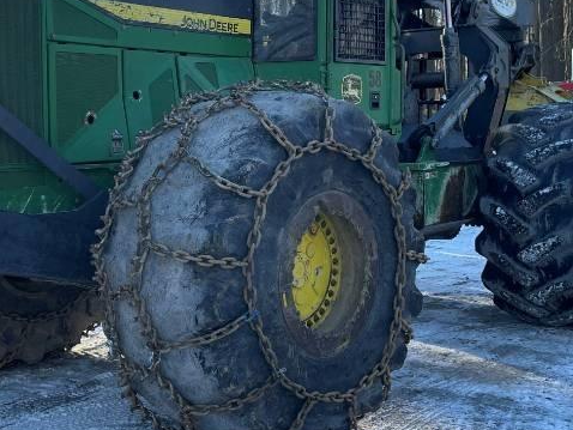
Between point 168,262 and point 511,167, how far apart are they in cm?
333

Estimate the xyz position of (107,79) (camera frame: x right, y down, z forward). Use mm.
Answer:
(-812, -616, 4186)

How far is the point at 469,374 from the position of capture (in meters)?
5.05

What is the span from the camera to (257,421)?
3.35 m

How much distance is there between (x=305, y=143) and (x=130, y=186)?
0.68 meters

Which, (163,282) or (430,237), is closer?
(163,282)

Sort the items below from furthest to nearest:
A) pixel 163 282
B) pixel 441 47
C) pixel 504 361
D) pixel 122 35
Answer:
pixel 441 47 → pixel 504 361 → pixel 122 35 → pixel 163 282

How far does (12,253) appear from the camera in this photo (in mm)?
3526

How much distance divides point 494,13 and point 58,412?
4.30m

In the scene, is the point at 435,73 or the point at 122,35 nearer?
the point at 122,35

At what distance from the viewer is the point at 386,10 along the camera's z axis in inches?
215

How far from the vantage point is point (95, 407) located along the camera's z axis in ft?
13.9

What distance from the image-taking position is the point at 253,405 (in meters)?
3.33

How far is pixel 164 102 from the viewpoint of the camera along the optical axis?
14.6 feet

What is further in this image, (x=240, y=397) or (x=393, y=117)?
(x=393, y=117)

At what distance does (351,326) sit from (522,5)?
14.1 ft

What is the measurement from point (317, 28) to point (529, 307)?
234 cm

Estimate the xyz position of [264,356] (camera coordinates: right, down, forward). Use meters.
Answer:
(-0.08, 0.50, 3.31)

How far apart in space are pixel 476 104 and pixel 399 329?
301 cm

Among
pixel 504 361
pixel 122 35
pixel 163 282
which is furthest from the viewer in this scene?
pixel 504 361

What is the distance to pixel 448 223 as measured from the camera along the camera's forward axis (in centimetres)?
604

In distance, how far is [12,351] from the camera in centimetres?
473

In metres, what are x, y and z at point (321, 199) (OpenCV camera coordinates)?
(0.13, -0.06, 3.63)
